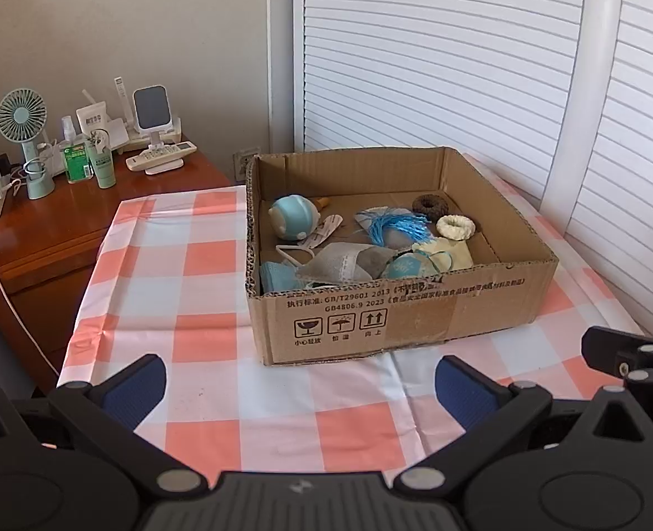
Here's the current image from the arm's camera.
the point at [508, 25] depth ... 497 mm.
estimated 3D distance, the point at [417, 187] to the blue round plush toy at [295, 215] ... 203 mm.
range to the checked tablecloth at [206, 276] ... 407 mm.
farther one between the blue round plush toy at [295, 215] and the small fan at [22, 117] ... The small fan.
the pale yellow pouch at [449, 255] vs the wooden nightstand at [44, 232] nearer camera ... The pale yellow pouch.
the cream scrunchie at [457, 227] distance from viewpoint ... 421 mm.
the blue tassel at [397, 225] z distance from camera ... 414 mm.
